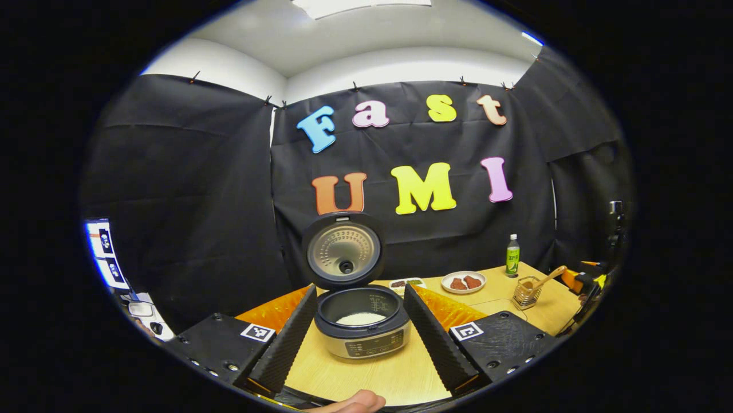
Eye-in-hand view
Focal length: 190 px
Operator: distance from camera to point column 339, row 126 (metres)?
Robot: 1.045 metres
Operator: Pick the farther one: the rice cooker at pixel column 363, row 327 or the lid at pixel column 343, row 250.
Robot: The lid
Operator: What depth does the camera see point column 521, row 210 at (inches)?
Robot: 31.7 inches
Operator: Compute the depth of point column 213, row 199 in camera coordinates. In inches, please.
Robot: 27.3 inches
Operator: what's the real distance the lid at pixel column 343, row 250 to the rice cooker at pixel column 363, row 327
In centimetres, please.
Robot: 23.3 centimetres
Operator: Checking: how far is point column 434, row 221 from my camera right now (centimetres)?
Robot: 96.3 centimetres
